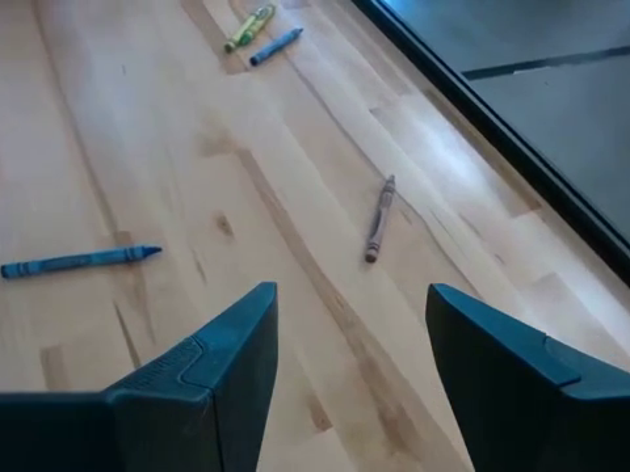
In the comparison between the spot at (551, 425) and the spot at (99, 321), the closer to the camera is the spot at (551, 425).
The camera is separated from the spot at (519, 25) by 2434 millimeters.
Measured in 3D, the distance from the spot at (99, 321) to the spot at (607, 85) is 2747 millimeters.
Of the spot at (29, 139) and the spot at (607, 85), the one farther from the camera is the spot at (607, 85).
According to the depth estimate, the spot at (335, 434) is 243 millimeters from the camera.
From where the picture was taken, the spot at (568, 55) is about 2340 millimeters away.
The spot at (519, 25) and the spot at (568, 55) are 331 millimeters apart.
